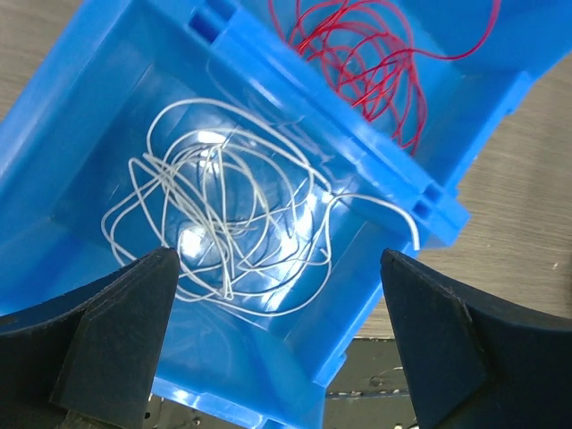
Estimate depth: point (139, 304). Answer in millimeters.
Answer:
111 millimeters.
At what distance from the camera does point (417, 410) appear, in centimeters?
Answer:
11.2 centimeters.
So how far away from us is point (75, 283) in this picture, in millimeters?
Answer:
188 millimeters.
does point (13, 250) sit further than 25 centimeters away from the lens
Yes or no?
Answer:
No.
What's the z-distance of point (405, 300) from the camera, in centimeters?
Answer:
12.2 centimeters.
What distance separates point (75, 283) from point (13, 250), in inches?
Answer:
1.3 inches.
